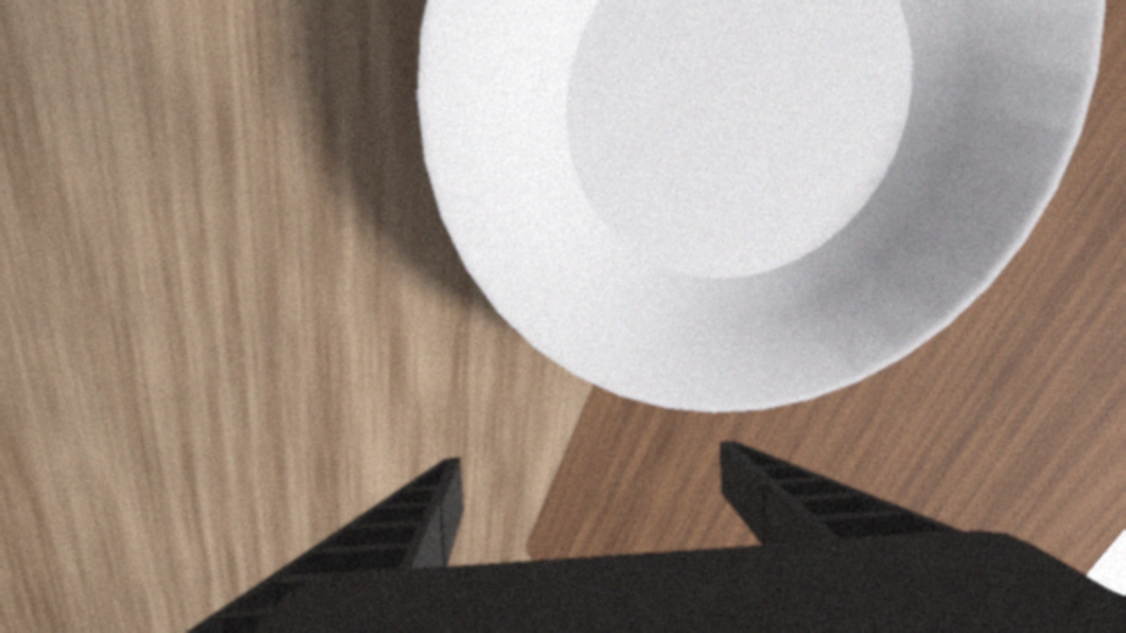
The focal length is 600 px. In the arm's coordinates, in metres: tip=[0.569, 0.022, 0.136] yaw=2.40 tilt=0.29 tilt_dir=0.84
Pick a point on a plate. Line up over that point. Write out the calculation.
Plate: at (745, 176)
Going straight down, the gripper lands at: (570, 346)
Error right in the picture: about 0.062 m
Error up in the picture: about 0.051 m
Picture right, in the arm's axes = (cos(yaw), sin(yaw)) = (cos(2.40), sin(2.40)) = (-0.737, 0.675)
Picture up, in the arm's axes = (-sin(yaw), cos(yaw)) = (-0.675, -0.737)
Move = error right * picture right + error up * picture up = 0.062 * (-0.737, 0.675) + 0.051 * (-0.675, -0.737) = (-0.080, 0.004) m
Goal = tip + move = (0.569, 0.022) + (-0.080, 0.004) = (0.489, 0.026) m
Distance to move = sqrt((-0.080)^2 + 0.004^2) = 0.080 m
Lined up before moving (within 0.02 m)? 0.080 >= 0.02, so no
